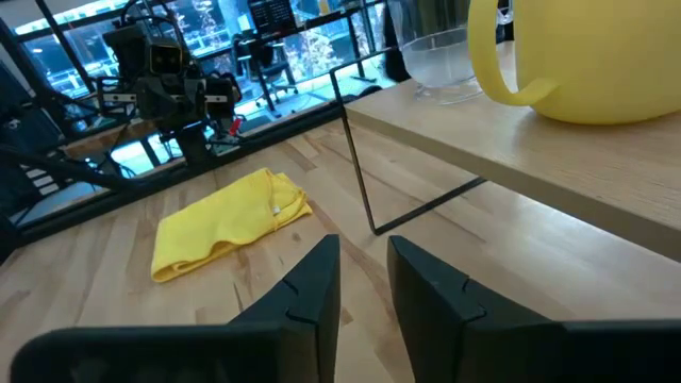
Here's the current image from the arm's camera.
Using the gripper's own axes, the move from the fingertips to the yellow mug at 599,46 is 9.2 cm right, 6.2 cm up and 5.0 cm forward.
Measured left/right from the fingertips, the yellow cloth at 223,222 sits 16.6 cm left.
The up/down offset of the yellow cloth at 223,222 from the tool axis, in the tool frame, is 14.8 cm down.
